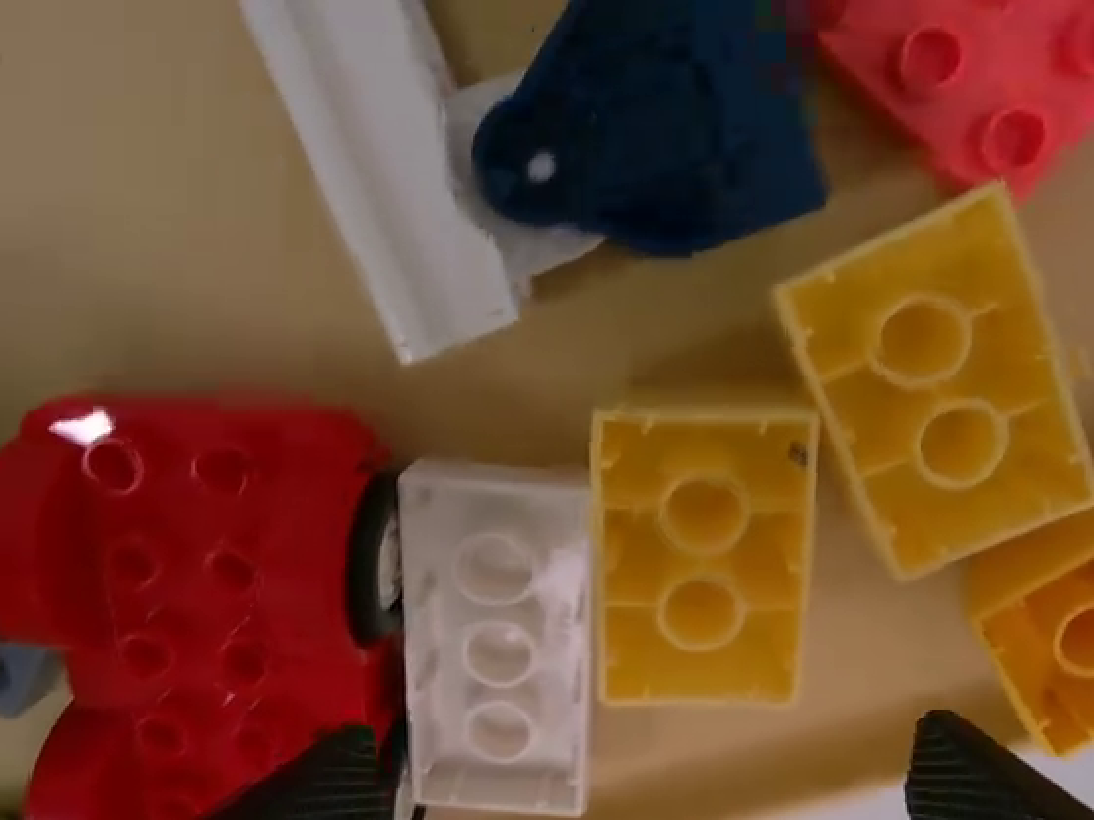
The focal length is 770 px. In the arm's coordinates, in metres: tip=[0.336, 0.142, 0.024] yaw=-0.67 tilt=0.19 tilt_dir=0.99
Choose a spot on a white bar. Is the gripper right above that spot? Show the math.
White bar: pixel (383, 166)
Where the gripper would land: (651, 652)
Offset right in the image ≈ -0.029 m
Offset up in the image ≈ 0.069 m
Image right, in the arm's axes = (cos(yaw), sin(yaw)) = (cos(-0.67), sin(-0.67)) = (0.784, -0.621)
Image up, in the arm's axes = (-sin(yaw), cos(yaw)) = (0.621, 0.784)
Move = offset right × image right + offset up × image up = -0.029 × (0.784, -0.621) + 0.069 × (0.621, 0.784) = (0.020, 0.072) m
Target = tip + move = (0.336, 0.142) + (0.020, 0.072) = (0.356, 0.214) m
Length of the move = √(0.020² + 0.072²) = 0.075 m
Lined up (within 0.02 m)? 0.075 ≥ 0.02, so no
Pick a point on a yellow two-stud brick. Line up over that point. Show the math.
Yellow two-stud brick: pixel (702, 558)
Where the gripper would land: (651, 652)
Offset right in the image ≈ 0.008 m
Offset up in the image ≈ 0.015 m
Image right, in the arm's axes = (cos(yaw), sin(yaw)) = (cos(-0.67), sin(-0.67)) = (0.784, -0.621)
Image up, in the arm's axes = (-sin(yaw), cos(yaw)) = (0.621, 0.784)
Move = offset right × image right + offset up × image up = 0.008 × (0.784, -0.621) + 0.015 × (0.621, 0.784) = (0.016, 0.007) m
Target = tip + move = (0.336, 0.142) + (0.016, 0.007) = (0.352, 0.149) m
Length of the move = √(0.016² + 0.007²) = 0.017 m
Lined up already (within 0.02 m)? 0.017 < 0.02, so yes
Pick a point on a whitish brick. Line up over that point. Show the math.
Whitish brick: pixel (495, 643)
Where the gripper would land: (651, 652)
Offset right in the image ≈ -0.027 m
Offset up in the image ≈ -0.003 m
Image right, in the arm's axes = (cos(yaw), sin(yaw)) = (cos(-0.67), sin(-0.67)) = (0.784, -0.621)
Image up, in the arm's axes = (-sin(yaw), cos(yaw)) = (0.621, 0.784)
Move = offset right × image right + offset up × image up = -0.027 × (0.784, -0.621) + (-0.003) × (0.621, 0.784) = (-0.023, 0.014) m
Target = tip + move = (0.336, 0.142) + (-0.023, 0.014) = (0.313, 0.156) m
Length of the move = √((-0.023)² + 0.014²) = 0.027 m
Lined up already (within 0.02 m)? 0.027 ≥ 0.02, so no
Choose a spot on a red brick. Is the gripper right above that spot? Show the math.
Red brick: pixel (984, 81)
Where the gripper would land: (651, 652)
Offset right in the image ≈ 0.045 m
Offset up in the image ≈ 0.083 m
Image right, in the arm's axes = (cos(yaw), sin(yaw)) = (cos(-0.67), sin(-0.67)) = (0.784, -0.621)
Image up, in the arm's axes = (-sin(yaw), cos(yaw)) = (0.621, 0.784)
Move = offset right × image right + offset up × image up = 0.045 × (0.784, -0.621) + 0.083 × (0.621, 0.784) = (0.087, 0.037) m
Target = tip + move = (0.336, 0.142) + (0.087, 0.037) = (0.423, 0.179) m
Length of the move = √(0.087² + 0.037²) = 0.095 m
Lined up (within 0.02 m)? 0.095 ≥ 0.02, so no
